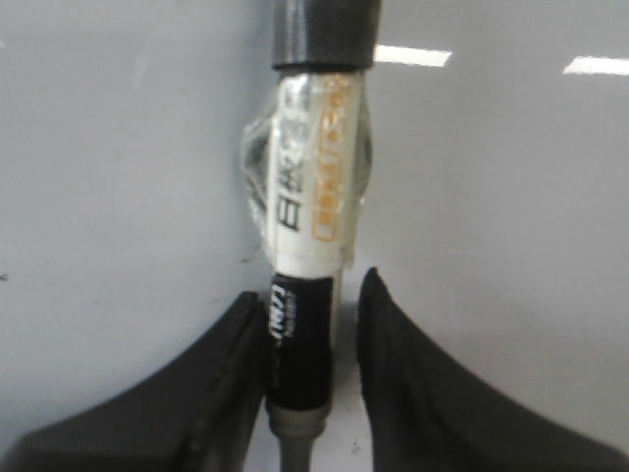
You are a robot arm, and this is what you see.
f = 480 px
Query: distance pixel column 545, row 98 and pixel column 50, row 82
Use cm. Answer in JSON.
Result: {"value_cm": 11.3}
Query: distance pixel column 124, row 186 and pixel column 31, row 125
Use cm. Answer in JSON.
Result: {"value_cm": 2.3}
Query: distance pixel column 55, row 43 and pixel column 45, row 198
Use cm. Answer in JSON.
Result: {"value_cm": 3.4}
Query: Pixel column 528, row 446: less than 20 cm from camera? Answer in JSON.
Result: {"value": true}
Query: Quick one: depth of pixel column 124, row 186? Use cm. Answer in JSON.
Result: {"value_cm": 11.1}
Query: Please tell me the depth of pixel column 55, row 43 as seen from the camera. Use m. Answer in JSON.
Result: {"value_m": 0.102}
